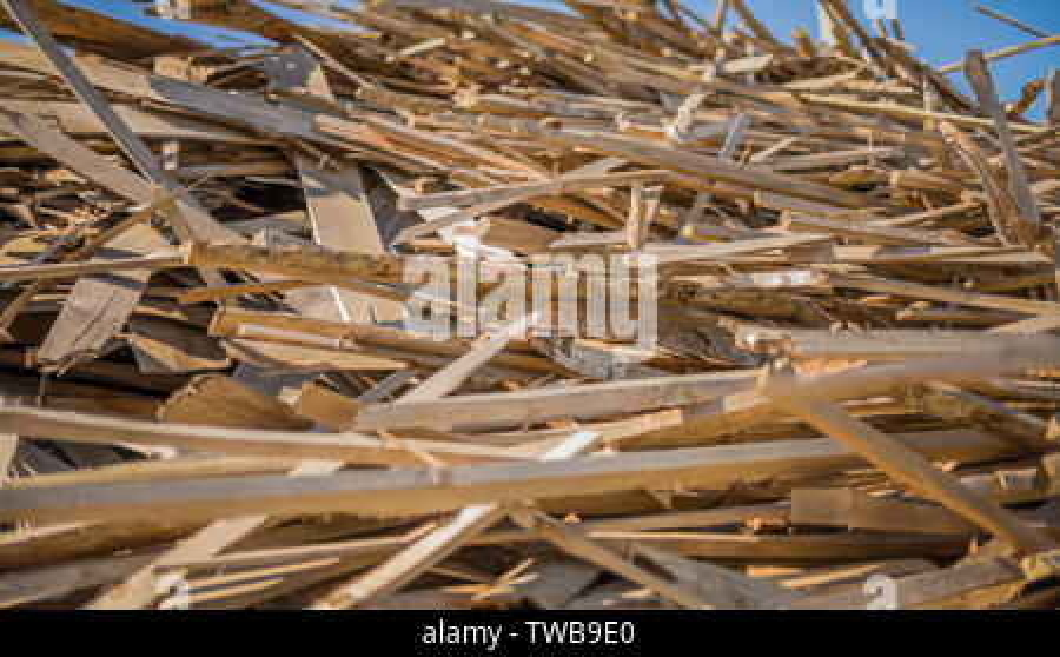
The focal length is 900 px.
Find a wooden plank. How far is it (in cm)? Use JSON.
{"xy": [1004, 135], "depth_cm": 220.2}
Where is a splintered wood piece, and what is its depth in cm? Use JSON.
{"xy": [439, 540], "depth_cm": 154.4}
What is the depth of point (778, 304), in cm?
213.4
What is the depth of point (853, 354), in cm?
151.0
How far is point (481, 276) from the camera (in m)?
2.138
